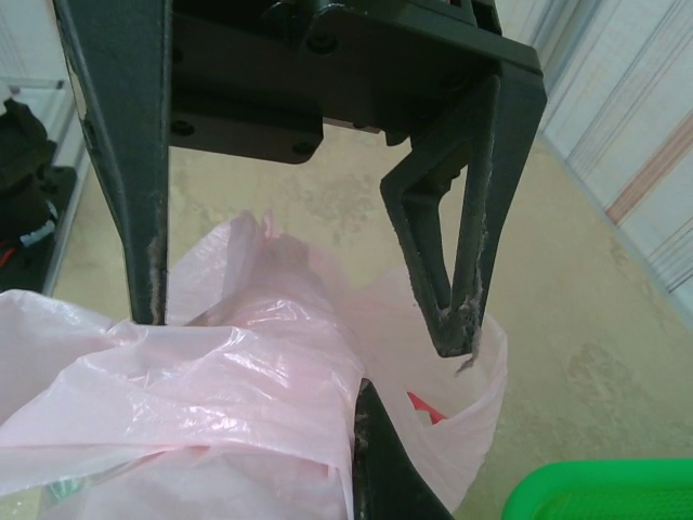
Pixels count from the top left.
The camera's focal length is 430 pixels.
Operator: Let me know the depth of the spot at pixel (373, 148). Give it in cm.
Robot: In this image, the depth of the spot at pixel (373, 148) is roughly 65.8 cm.
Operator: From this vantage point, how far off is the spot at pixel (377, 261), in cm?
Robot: The spot at pixel (377, 261) is at a depth of 50.9 cm.
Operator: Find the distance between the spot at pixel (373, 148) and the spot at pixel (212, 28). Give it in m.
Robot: Measured point to point, the spot at pixel (373, 148) and the spot at pixel (212, 28) are 0.577 m apart.
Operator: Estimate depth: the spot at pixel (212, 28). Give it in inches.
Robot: Measured from the camera, the spot at pixel (212, 28) is 3.8 in away.
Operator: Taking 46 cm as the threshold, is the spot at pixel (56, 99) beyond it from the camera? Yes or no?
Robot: Yes
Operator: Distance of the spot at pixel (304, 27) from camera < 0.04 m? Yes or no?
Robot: No
